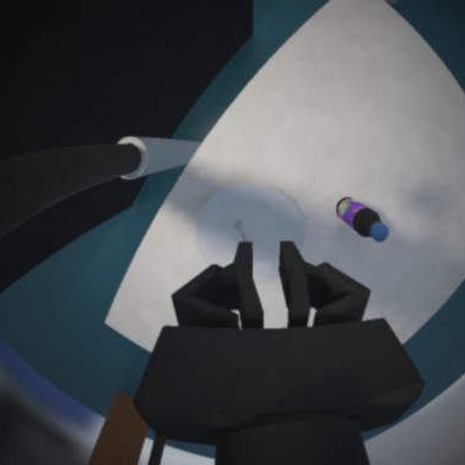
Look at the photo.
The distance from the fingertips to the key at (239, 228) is 324 millimeters.
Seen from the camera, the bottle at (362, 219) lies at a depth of 361 millimeters.
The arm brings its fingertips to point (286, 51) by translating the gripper 60 millimeters to the right, 277 millimeters up and 321 millimeters forward.
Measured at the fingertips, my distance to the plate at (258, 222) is 322 millimeters.
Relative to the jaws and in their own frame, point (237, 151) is 36 millimeters to the left, 63 millimeters up and 319 millimeters forward.
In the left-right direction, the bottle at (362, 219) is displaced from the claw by 175 millimeters to the right.
